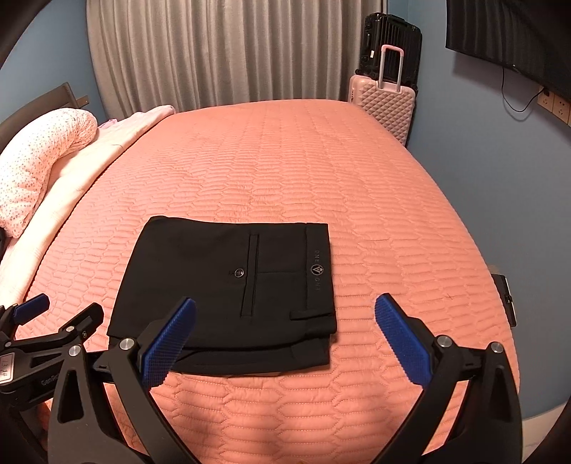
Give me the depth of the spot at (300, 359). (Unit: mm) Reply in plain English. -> Relative to the camera, the spot at (300, 359) sits at a depth of 220 mm.
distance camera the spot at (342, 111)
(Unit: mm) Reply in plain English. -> Looking through the camera, the spot at (342, 111) is about 869 mm away.
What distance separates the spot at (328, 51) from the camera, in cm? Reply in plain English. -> Measured from the camera, the spot at (328, 51) is 110 cm away.
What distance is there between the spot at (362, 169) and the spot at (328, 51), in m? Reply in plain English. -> A straight line from the spot at (362, 169) to the spot at (328, 51) would be 1.23 m long.
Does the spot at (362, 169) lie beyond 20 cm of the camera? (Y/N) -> Y
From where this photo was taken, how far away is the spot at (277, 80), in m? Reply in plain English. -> The camera sees the spot at (277, 80) at a depth of 1.30 m.
